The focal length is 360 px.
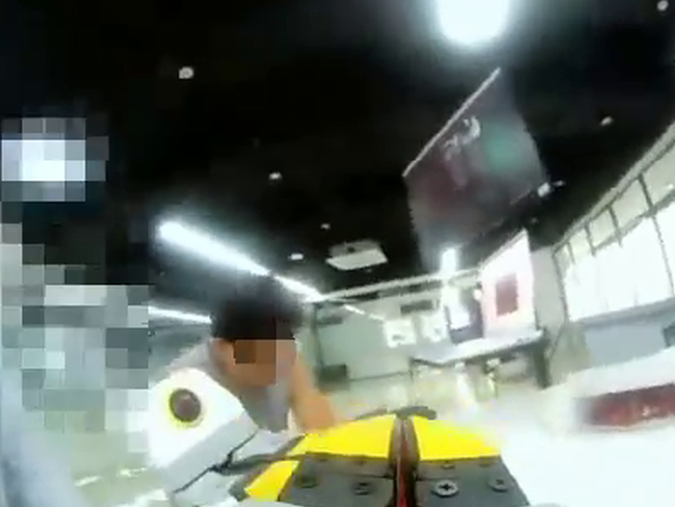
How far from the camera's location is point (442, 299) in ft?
15.44

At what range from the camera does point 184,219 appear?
3497 millimetres

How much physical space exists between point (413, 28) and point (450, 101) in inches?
29.24

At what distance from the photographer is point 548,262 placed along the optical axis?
479.2 cm

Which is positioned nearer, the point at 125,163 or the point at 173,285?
the point at 125,163

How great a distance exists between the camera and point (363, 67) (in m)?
2.04

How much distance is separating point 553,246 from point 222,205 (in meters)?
4.67

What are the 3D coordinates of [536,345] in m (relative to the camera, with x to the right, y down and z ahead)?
(0.456, 0.221, 0.731)

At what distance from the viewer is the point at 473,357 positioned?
2.419ft

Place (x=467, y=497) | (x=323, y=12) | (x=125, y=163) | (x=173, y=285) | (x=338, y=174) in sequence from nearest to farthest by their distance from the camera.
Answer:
(x=467, y=497), (x=323, y=12), (x=125, y=163), (x=338, y=174), (x=173, y=285)

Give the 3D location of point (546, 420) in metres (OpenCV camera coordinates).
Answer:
(0.309, 0.263, 0.443)

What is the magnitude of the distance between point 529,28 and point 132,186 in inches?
131.07

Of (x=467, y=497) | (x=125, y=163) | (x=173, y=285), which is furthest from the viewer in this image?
(x=173, y=285)

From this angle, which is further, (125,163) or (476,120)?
(125,163)

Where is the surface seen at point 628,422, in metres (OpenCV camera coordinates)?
(0.341, 0.213, 0.296)

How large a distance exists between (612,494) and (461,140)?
91.5 centimetres

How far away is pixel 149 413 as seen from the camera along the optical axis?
21.2cm

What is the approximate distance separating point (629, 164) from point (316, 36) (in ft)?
12.32

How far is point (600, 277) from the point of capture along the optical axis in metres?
4.01

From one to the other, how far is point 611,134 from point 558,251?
8.516ft

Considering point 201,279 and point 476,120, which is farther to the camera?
point 201,279

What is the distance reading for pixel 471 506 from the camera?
0.06 m

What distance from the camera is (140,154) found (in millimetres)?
2489
